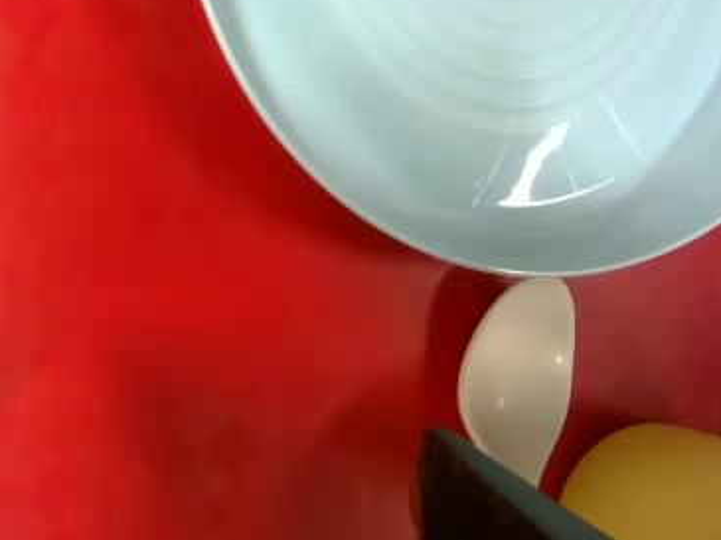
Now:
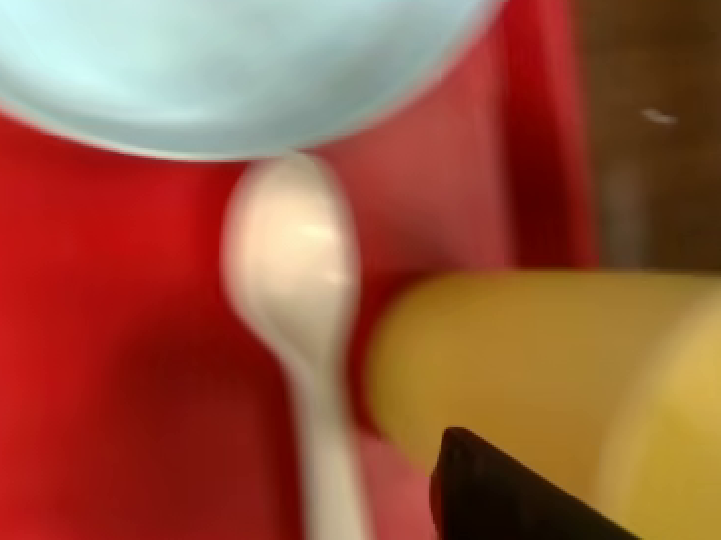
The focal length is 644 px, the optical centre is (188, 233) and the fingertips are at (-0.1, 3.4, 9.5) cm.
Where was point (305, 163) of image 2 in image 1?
[559, 288]
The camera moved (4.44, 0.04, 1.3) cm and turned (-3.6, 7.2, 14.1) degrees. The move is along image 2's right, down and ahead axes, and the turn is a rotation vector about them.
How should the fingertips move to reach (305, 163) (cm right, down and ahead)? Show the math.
In image 1: (559, 288)
Lens distortion: small
With the camera's turn undone = (559, 288) rotated by (3.6, -7.2, -14.1) degrees = (456, 169)
Shift in x = 456 - 305 = 151 px
Pixels from centre = 456 - 188 = 268 px
Depth = (focal length · move right - pixels from centre · move ahead) / shift = (644 · 4.44 - 268 · 1.3) / 151 = (2859.36 - 348.4) / 151 = 2510.96 / 151 = 16.6 cm
Right of the camera = (x - centre x) · depth / focal length = (305 - 188) · 16.6 / 644 = 3.0 cm
Down from the camera = (y - centre y) · depth / focal length = (163 - 233) · 16.6 / 644 = -1.8 cm
From the fingertips = (right, down, depth) - fingertips = (3.0, -1.8, 16.6) - (-0.1, 3.4, 9.5) = (3.1, -5.2, 7.1) cm
Between the fingers? no
